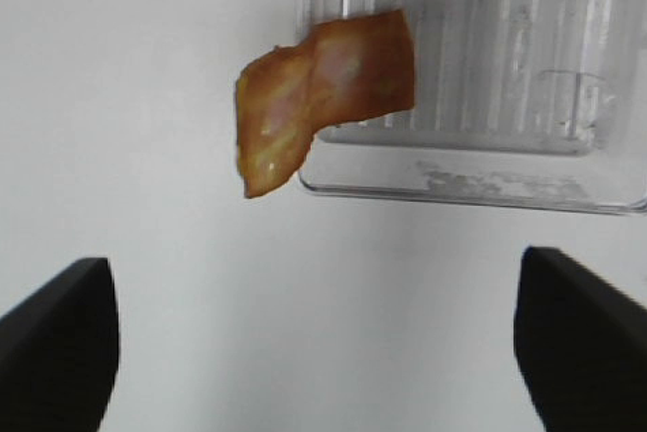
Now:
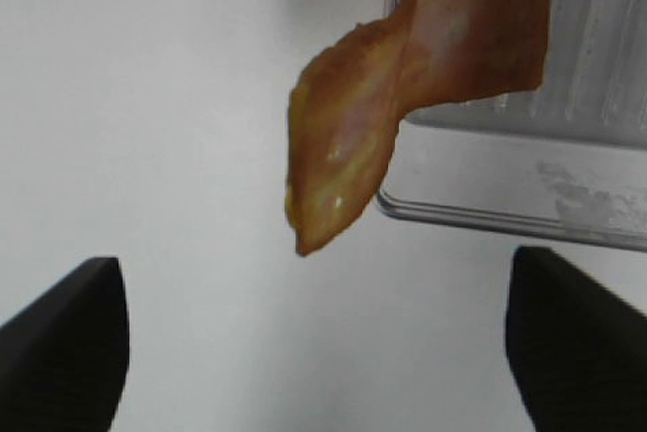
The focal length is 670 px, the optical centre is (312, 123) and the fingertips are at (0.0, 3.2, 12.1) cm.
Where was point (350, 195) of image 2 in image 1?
[279, 163]
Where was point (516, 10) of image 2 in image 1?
[392, 53]
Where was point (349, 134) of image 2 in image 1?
[275, 118]
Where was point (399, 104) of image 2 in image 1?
[311, 112]
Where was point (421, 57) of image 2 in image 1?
[327, 88]
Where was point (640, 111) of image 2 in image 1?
[486, 122]
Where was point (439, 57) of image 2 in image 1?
[341, 89]
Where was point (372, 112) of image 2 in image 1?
[290, 108]
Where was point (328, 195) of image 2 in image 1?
[264, 159]
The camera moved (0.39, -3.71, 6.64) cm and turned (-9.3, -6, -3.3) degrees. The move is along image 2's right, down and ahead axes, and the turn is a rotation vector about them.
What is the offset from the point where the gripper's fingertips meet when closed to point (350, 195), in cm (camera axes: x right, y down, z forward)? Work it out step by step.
Same point in image 1: (279, 163)
Lens distortion: small
With the camera's turn undone = (279, 163) rotated by (9.3, 6, 3.3) degrees = (350, 54)
Shift in y = 54 - 195 = -141 px
Pixels from centre = 54 - 123 = -69 px
Depth = (focal length * move down - pixels from centre * move ahead) / shift = (670 * (-3.71) - (-69) * 6.64) / (-141) = (-2485.7 - (-458.16)) / (-141) = -2027.54 / (-141) = 14.4 cm
Right of the camera = (x - centre x) * depth / focal length = (350 - 312) * 14.4 / 670 = 0.8 cm
Down from the camera = (y - centre y) * depth / focal length = (195 - 123) * 14.4 / 670 = 1.5 cm
Offset = (right, down, depth) - fingertips = (0.8, 1.5, 14.4) - (0.0, 3.2, 12.1) = (0.8, -1.7, 2.3) cm
Between the fingers? no
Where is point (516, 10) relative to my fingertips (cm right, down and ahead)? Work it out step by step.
Same point in image 1: (392, 53)
Lens distortion: small
With the camera's turn undone = (392, 53) rotated by (9.3, 6, 3.3) degrees = (475, -55)
Shift in y = -55 - 10 = -65 px
Pixels from centre = -55 - 123 = -178 px
Depth = (focal length * move down - pixels from centre * move ahead) / shift = (670 * (-3.71) - (-178) * 6.64) / (-65) = (-2485.7 - (-1181.92)) / (-65) = -1303.78 / (-65) = 20.1 cm
Right of the camera = (x - centre x) * depth / focal length = (516 - 312) * 20.1 / 670 = 6.1 cm
Down from the camera = (y - centre y) * depth / focal length = (10 - 123) * 20.1 / 670 = -3.4 cm
Offset = (right, down, depth) - fingertips = (6.1, -3.4, 20.1) - (0.0, 3.2, 12.1) = (6.1, -6.6, 8.0) cm
Between the fingers? no
